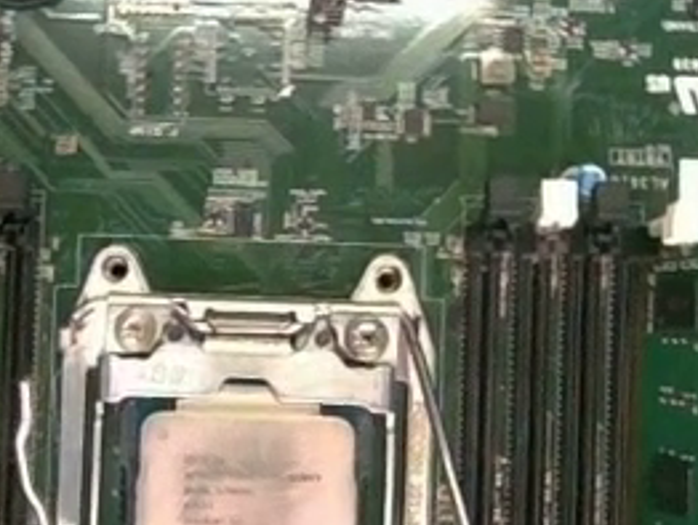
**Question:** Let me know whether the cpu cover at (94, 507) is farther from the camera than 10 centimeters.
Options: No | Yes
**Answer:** Yes

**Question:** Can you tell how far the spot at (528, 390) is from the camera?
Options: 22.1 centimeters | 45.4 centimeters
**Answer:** 22.1 centimeters

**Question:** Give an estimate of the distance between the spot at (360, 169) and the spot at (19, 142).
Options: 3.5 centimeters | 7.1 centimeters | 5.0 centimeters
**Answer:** 7.1 centimeters

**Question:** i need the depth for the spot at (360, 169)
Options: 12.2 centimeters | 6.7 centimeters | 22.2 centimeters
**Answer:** 22.2 centimeters

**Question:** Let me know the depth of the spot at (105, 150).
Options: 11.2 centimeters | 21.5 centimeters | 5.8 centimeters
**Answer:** 21.5 centimeters

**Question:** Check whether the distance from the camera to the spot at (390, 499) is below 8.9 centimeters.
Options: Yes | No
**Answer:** No

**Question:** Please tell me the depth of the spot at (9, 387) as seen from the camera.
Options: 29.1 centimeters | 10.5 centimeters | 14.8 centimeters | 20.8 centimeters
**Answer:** 20.8 centimeters

